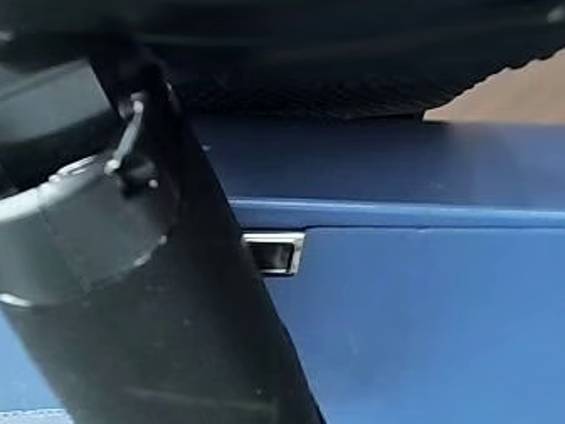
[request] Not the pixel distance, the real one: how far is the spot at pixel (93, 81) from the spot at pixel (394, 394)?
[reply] about 9.4 cm
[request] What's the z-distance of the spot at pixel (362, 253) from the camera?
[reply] about 8.9 cm
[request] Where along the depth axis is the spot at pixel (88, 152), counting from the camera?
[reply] about 5.7 cm
